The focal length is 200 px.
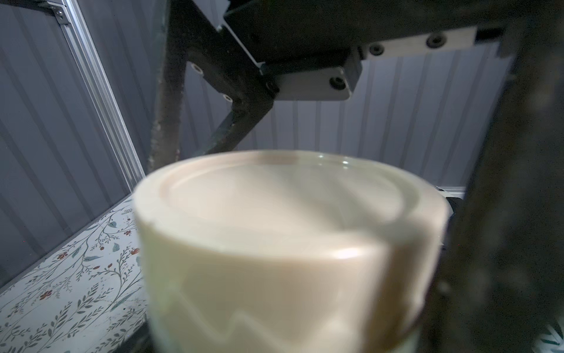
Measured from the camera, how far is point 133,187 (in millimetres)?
631

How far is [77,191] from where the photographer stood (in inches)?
19.11

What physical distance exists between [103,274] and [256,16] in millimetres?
477

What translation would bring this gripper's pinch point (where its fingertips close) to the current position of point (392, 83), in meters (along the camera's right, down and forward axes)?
(0.251, -0.247, 0.355)

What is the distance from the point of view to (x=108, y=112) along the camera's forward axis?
53.7cm

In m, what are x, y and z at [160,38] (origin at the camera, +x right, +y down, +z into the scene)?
(-0.044, -0.047, 0.072)

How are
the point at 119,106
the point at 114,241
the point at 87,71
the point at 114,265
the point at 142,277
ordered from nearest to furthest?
the point at 142,277 < the point at 114,265 < the point at 114,241 < the point at 87,71 < the point at 119,106

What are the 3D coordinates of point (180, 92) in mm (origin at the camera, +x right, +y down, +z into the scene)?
(-40, -31, 79)

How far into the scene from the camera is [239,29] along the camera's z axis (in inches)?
3.35

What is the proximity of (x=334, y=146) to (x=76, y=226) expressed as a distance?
673 millimetres

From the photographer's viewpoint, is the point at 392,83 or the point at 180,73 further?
the point at 392,83

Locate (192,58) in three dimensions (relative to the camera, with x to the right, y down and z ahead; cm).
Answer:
(-3.8, -4.6, 8.3)

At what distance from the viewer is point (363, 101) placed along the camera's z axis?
47.3 centimetres

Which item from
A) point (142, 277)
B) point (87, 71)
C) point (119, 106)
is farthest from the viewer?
point (119, 106)

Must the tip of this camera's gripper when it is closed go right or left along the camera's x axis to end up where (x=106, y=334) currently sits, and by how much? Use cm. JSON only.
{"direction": "left", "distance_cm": 24.4}

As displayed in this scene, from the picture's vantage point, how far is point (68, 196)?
467mm

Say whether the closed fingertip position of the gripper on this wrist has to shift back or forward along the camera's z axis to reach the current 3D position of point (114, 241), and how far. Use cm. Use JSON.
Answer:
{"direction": "forward", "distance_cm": 33.2}

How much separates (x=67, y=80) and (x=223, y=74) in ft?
2.045

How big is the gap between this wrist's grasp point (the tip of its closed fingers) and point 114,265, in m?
0.436

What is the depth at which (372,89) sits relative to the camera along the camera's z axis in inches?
18.14

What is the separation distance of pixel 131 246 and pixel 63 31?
19.02 inches

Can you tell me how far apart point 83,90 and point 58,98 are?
2.47 inches

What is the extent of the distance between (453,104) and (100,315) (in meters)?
0.774

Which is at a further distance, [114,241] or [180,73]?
[114,241]

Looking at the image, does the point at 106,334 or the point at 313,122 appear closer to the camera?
the point at 106,334

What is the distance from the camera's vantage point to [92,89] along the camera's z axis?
0.504 m

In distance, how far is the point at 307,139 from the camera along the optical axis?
530 millimetres
